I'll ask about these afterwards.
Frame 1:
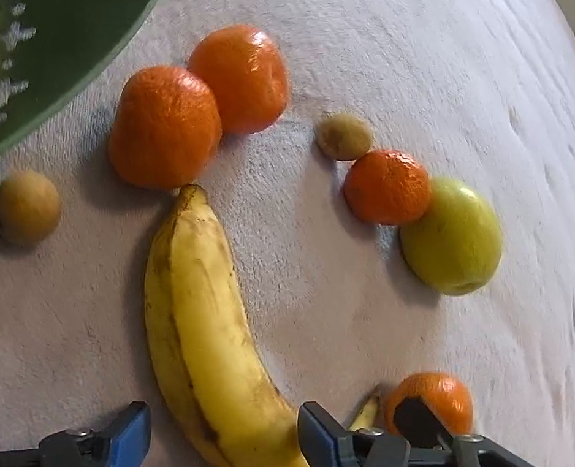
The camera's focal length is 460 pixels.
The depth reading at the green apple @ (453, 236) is 24 cm.
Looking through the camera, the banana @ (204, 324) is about 15 cm away.
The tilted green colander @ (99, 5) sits 12 cm from the camera.
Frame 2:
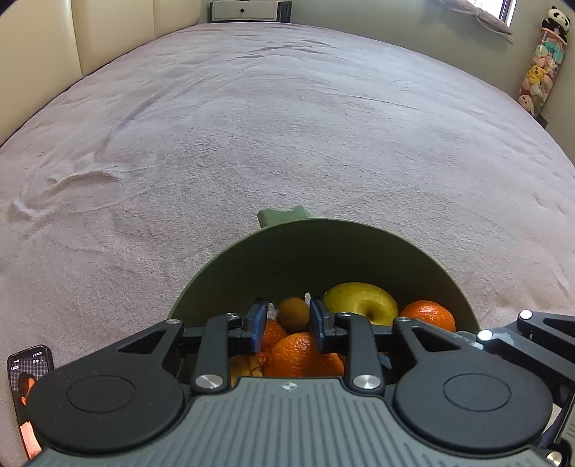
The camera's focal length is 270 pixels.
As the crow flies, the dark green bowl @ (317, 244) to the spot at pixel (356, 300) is 4 cm.
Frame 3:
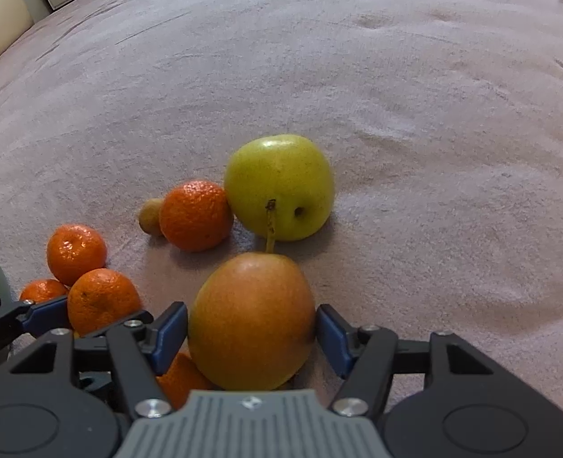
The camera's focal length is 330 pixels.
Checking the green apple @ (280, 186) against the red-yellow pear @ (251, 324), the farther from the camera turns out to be the green apple.
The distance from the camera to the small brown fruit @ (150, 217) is 22 cm.
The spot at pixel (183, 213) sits 19 cm from the camera.
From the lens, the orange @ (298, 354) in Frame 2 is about 13 cm away.
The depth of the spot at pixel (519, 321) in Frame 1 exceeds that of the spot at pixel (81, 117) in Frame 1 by 21 cm.
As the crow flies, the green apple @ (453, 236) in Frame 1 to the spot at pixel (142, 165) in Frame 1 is 17 cm.
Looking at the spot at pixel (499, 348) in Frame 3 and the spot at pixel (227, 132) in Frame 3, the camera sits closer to the spot at pixel (499, 348) in Frame 3.
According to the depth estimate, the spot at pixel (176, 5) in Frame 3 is 54 cm from the camera.
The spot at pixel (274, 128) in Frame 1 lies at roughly 22 cm from the camera.
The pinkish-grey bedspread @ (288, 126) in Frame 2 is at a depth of 39 cm.
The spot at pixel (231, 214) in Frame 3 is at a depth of 21 cm.
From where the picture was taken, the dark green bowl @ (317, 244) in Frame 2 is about 18 cm away.
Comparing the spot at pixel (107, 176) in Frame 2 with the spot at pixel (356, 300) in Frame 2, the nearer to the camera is the spot at pixel (356, 300) in Frame 2.
